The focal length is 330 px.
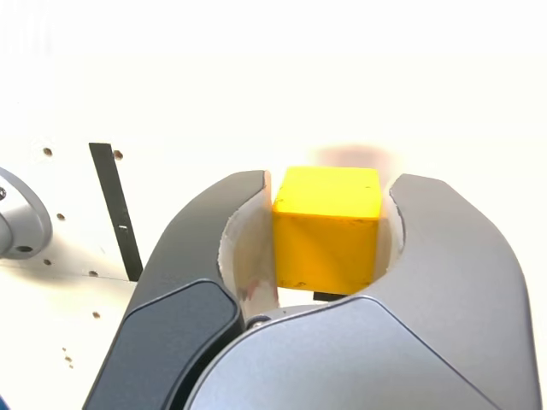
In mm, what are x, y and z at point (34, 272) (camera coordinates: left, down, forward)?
(258, 74, 361)

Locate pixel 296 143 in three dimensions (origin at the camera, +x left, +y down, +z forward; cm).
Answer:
(-1.9, -4.5, 24.5)

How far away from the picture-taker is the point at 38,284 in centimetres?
37.0

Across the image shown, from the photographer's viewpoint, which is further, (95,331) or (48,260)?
(95,331)

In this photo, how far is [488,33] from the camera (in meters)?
0.194

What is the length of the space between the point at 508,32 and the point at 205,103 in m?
0.193

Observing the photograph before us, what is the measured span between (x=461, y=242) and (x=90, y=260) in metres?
0.353

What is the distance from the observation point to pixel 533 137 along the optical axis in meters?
0.218

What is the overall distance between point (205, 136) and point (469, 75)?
182 mm

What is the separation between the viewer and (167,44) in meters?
0.223

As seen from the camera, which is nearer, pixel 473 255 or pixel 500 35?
pixel 473 255

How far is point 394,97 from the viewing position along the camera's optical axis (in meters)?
0.219

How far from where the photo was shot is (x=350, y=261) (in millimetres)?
118

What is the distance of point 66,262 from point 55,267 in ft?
0.058

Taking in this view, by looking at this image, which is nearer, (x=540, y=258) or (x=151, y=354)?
(x=151, y=354)

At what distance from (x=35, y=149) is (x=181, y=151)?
0.131 metres

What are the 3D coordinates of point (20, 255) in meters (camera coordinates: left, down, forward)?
(0.246, 0.050, 0.325)

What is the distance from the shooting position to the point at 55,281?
0.363 m

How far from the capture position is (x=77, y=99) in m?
0.253

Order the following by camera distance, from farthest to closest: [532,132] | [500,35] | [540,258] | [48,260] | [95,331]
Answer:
[95,331], [48,260], [540,258], [532,132], [500,35]

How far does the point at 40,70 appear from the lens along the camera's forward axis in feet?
0.804

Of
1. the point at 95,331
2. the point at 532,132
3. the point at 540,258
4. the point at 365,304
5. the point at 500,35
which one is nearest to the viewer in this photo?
the point at 365,304
